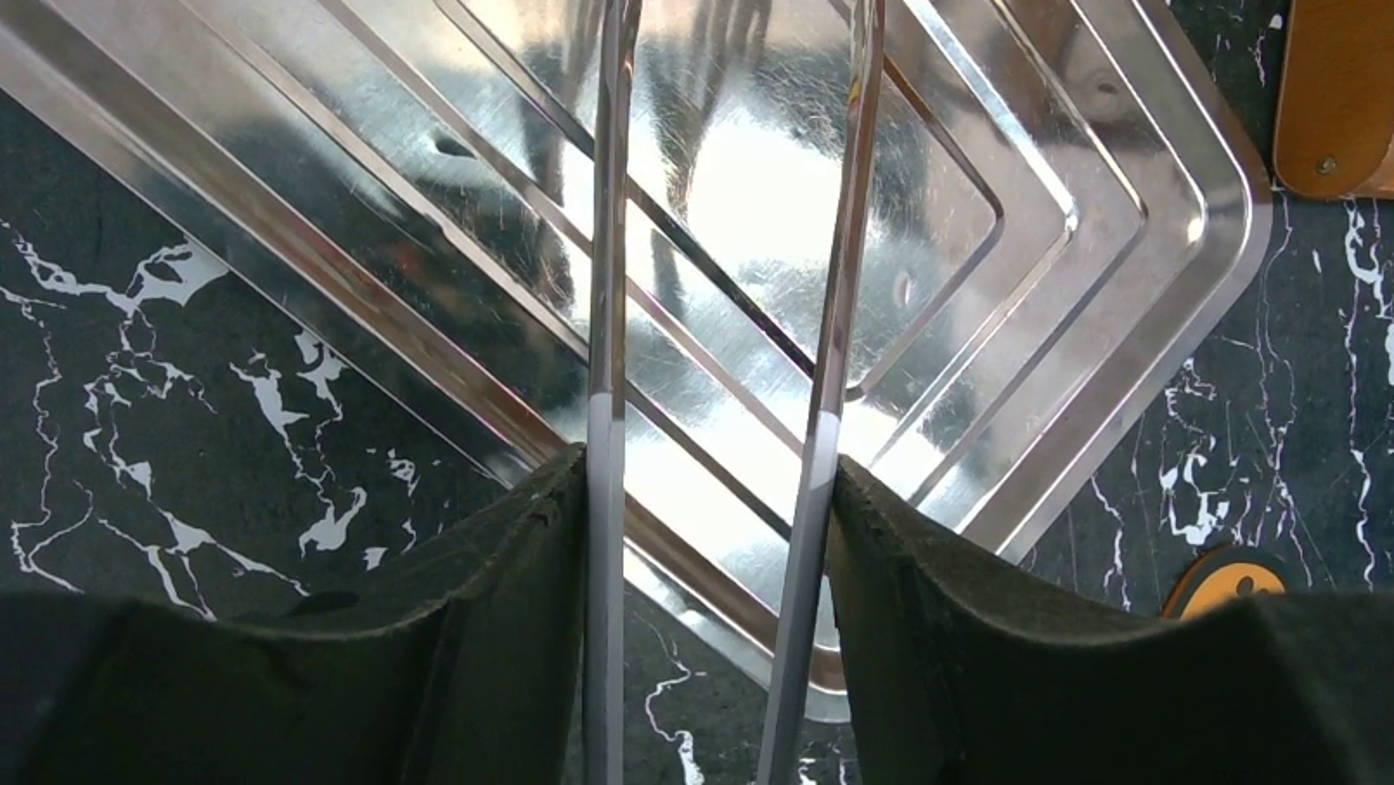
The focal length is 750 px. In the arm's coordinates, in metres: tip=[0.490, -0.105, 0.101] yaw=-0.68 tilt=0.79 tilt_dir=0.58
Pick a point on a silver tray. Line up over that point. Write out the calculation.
Silver tray: at (1074, 214)
Going straight down, the gripper lands at: (631, 400)
Offset right in the picture ≈ 0.158 m
Offset up in the picture ≈ 0.059 m
Picture right, in the arm's axes = (cos(yaw), sin(yaw)) = (cos(-0.68), sin(-0.68)) = (0.778, -0.629)
Picture up, in the arm's axes = (-sin(yaw), cos(yaw)) = (0.629, 0.778)
Move = offset right × picture right + offset up × picture up = 0.158 × (0.778, -0.629) + 0.059 × (0.629, 0.778) = (0.160, -0.053) m
Goal = tip + move = (0.490, -0.105) + (0.160, -0.053) = (0.650, -0.158) m
Length of the move = √(0.160² + (-0.053)²) = 0.169 m
Lined up before moving (within 0.02 m)? 0.169 ≥ 0.02, so no
